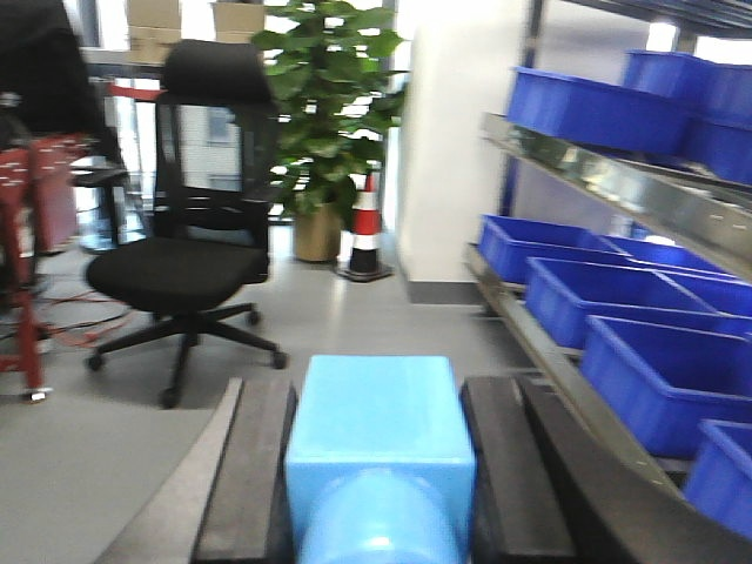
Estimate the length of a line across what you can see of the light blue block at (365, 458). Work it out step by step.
Physical size: about 2.9 cm
Endpoints: (286, 458), (474, 460)
Apparent size = sqrt((474 - 286)^2 + (460 - 458)^2) = 188 px
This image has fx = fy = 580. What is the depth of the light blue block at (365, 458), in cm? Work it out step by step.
Distance from the camera = focal length * physical size / apparent size = 580 * 2.9 / 188 = 8.9 cm
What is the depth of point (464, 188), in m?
2.407
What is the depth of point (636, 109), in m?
1.684
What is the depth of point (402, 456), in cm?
9.2
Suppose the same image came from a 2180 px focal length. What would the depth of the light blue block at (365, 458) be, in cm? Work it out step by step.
Distance from the camera = focal length * physical size / apparent size = 2180 * 2.9 / 188 = 33.6 cm
